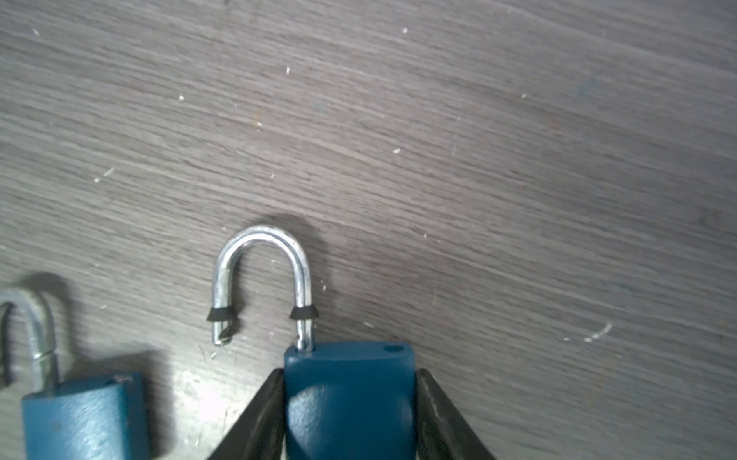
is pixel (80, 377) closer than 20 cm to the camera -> Yes
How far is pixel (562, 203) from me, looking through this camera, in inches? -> 4.3 in
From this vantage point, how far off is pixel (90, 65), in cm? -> 10.0 cm
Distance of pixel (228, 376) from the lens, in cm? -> 9.6 cm
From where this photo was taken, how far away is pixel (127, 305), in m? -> 0.095 m
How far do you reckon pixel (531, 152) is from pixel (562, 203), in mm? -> 22 mm
